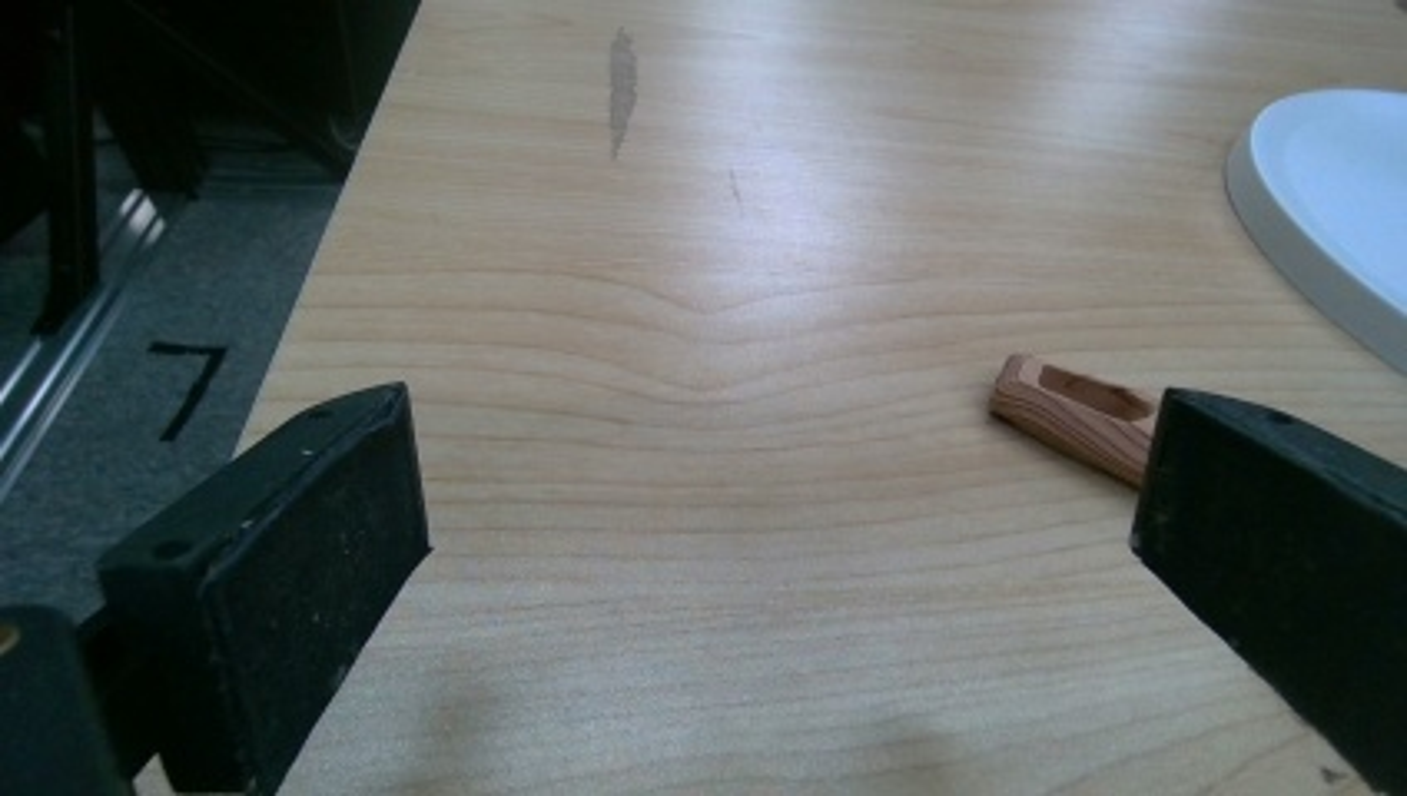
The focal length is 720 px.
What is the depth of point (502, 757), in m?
0.102
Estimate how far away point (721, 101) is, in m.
0.240
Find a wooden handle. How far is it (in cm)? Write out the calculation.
Pixel: (1093, 419)
Edge pixels: (1062, 451), (1087, 376)
Span in the image = sqrt((1087 - 1062)**2 + (451 - 376)**2) = 79 px
Real span ~ 1.7 cm
Depth = focal length * real span / span in the image = 720 * 1.7 / 79 = 15.5 cm
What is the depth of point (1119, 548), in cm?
13.8
